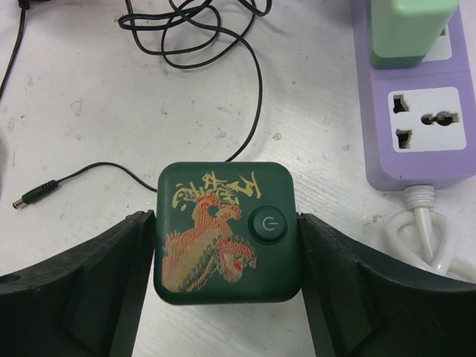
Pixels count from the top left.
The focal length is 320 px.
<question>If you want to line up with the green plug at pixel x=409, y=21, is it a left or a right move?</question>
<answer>right</answer>
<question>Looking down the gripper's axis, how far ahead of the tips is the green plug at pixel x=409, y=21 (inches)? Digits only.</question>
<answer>2.1</answer>
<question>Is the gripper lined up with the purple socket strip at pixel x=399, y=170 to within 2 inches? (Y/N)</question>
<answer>N</answer>
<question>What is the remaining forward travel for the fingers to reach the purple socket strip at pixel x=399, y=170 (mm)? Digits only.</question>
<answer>23</answer>
